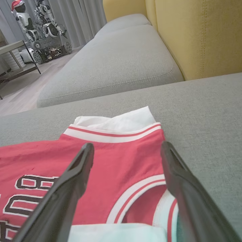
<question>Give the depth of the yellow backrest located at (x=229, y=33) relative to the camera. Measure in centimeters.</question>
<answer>40.4 centimeters</answer>
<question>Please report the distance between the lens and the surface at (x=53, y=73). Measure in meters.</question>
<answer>2.315 meters</answer>
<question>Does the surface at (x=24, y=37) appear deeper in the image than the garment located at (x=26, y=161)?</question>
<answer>yes</answer>
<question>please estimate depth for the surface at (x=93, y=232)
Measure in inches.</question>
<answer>5.6 inches</answer>
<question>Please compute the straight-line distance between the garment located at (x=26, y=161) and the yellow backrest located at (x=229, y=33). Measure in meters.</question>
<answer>0.515 meters</answer>
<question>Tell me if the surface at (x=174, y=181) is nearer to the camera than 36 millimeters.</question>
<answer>no</answer>
